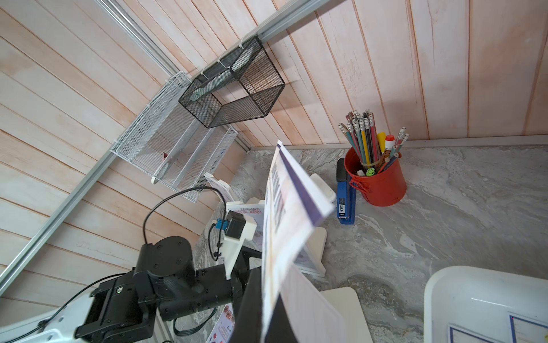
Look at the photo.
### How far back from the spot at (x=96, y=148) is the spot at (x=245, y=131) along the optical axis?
Looks like 26.9 cm.

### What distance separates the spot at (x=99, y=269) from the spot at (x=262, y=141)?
75.4 cm or so.

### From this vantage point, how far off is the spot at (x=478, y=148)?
I'd estimate 38.0 cm.

